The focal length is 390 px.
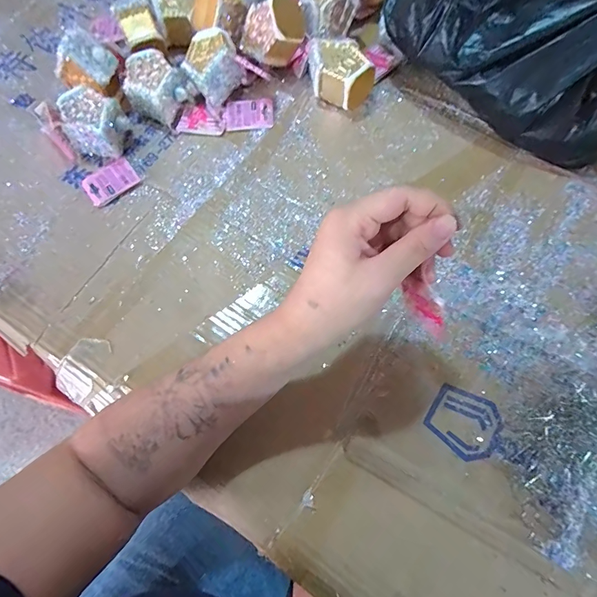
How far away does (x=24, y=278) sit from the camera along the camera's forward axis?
0.425 m

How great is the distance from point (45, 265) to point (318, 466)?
36.3 cm

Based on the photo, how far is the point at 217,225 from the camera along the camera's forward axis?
434 mm

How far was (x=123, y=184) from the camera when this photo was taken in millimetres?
460

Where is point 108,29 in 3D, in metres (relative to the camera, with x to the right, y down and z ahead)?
(-0.276, -0.392, 0.561)

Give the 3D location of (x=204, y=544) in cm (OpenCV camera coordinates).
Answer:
(-10.2, 26.8, 41.9)

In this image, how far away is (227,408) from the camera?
0.286m

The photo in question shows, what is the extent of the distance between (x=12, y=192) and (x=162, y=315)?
0.267 metres

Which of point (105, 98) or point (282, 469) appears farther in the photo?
point (105, 98)

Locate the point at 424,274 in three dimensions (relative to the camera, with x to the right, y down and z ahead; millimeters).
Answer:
(83, -16, 255)

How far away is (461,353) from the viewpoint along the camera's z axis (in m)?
0.370

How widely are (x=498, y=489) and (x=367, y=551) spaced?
0.121 metres

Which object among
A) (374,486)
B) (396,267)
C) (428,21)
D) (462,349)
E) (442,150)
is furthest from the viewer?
(442,150)

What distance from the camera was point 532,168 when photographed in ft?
1.464

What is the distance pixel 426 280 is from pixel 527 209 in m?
0.256

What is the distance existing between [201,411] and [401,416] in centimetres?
18.0

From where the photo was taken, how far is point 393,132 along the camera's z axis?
1.554 ft

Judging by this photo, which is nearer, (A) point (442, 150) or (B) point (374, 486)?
(B) point (374, 486)

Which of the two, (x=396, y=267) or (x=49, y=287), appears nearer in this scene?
(x=396, y=267)

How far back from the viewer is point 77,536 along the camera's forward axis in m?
0.264

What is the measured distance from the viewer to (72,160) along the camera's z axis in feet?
1.570

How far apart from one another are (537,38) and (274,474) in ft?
1.593

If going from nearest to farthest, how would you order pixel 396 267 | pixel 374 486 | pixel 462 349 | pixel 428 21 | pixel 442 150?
pixel 396 267, pixel 374 486, pixel 462 349, pixel 428 21, pixel 442 150
